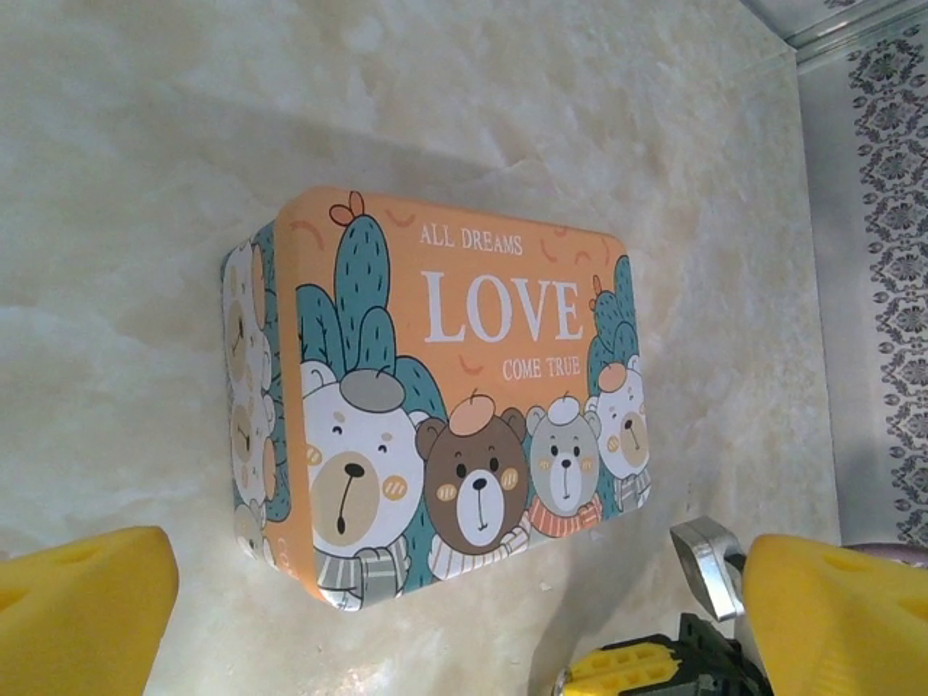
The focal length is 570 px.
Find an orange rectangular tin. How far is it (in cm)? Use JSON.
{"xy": [437, 398], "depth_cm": 19.4}
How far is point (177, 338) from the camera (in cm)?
21.1
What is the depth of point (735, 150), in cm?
54.3
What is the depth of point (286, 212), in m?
0.172
